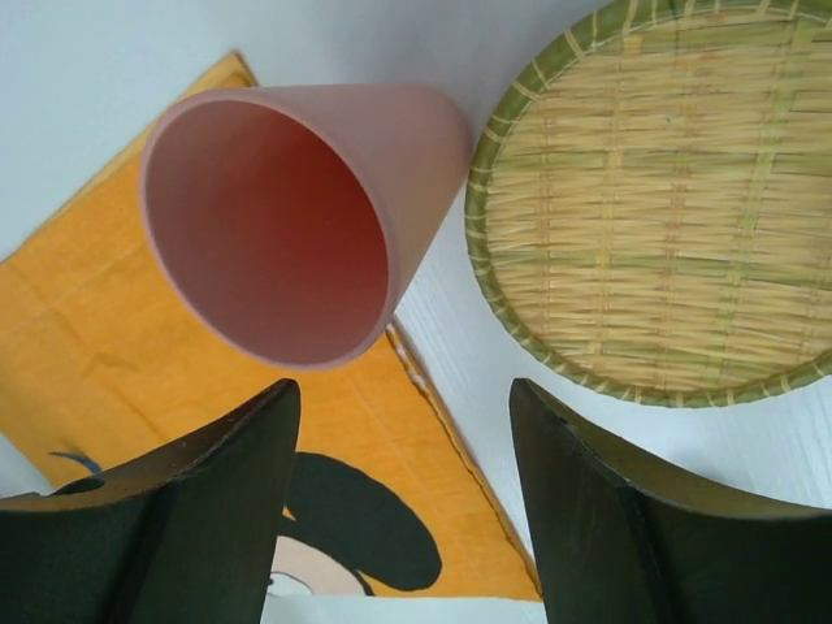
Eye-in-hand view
Quick check: is the gripper on the right side of the pink cup near 295,202? Return a boolean.
true
Which way, left or right, should the pink cup near 295,202 be dragged across the image to reach the round woven plate near 648,204?
right
